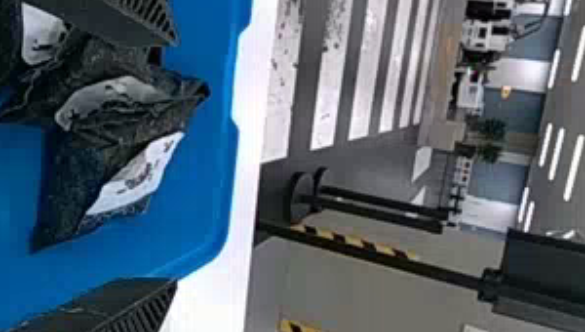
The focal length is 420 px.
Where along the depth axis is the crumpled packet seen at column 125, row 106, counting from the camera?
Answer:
27 centimetres
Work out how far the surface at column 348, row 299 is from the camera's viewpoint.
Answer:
252 centimetres
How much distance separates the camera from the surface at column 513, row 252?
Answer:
147 centimetres
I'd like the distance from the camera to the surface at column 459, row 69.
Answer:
857 centimetres
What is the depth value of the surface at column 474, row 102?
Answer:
872 centimetres
